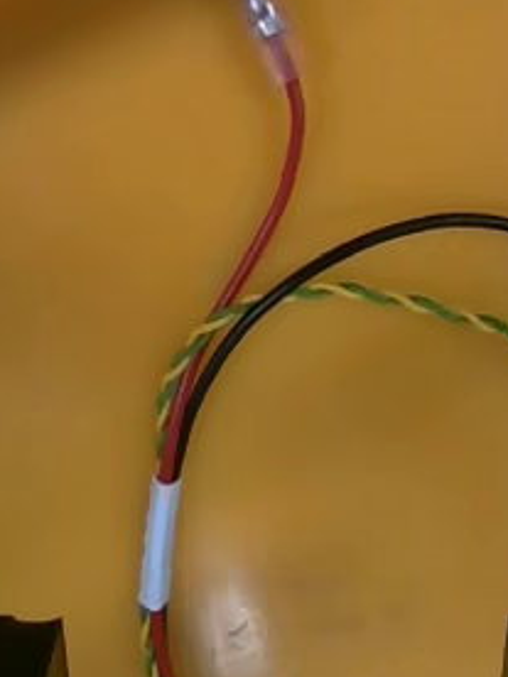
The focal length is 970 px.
Q: What distance separates point (x=185, y=435) from the camera in cm? Leave out the unit.
A: 15.0
Q: In three-dimensional space, how far apart are point (x=185, y=523) and point (x=185, y=435) in cm? Leave out the unit.
A: 1.7
Q: How far is it from point (x=273, y=609) over to point (x=469, y=425) in cm? Leave out the unit.
A: 4.5
Q: How far from the camera would you say point (x=185, y=523) is in cm? Leave out the unit.
A: 15.9
Q: Along the viewing direction, how far away is point (x=469, y=425) in cm? Leave out the unit.
A: 15.0
Q: Check which of point (x=273, y=609) and point (x=268, y=60) is farther from the camera.
A: point (x=273, y=609)
Q: What's the distance to point (x=11, y=479) from the camera position in cm? Leave out the unit.
A: 15.6
